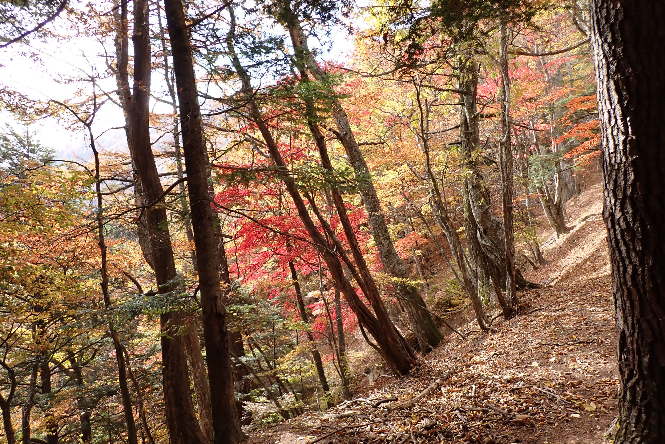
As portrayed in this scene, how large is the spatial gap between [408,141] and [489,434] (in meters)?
11.6

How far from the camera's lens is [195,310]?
511 cm

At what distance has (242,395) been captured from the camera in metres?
9.13

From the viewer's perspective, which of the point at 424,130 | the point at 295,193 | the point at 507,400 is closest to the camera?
the point at 507,400

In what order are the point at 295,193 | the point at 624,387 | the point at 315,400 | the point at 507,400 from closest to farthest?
the point at 624,387 → the point at 507,400 → the point at 295,193 → the point at 315,400

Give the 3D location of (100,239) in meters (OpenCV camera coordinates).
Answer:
(-4.44, 0.33, 6.54)

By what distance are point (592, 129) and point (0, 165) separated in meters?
22.5

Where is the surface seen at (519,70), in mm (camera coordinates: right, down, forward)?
(7395, -5978, 13500)

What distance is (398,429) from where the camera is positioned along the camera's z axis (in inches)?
143

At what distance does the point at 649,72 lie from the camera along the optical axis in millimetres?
1956

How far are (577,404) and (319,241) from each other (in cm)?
399

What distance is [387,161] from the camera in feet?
35.9

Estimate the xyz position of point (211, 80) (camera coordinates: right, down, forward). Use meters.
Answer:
(-1.87, -2.19, 5.30)

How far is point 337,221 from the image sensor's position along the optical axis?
1005cm

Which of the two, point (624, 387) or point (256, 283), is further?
point (256, 283)

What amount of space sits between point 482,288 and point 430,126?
1173 centimetres

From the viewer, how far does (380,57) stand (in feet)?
17.3

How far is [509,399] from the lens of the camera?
3.61 meters

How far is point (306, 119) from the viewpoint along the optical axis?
486 centimetres

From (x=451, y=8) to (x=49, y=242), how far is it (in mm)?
6487

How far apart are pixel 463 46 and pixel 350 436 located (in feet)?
17.3

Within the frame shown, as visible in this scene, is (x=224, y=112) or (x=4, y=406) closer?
(x=224, y=112)

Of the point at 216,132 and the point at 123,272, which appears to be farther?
the point at 123,272
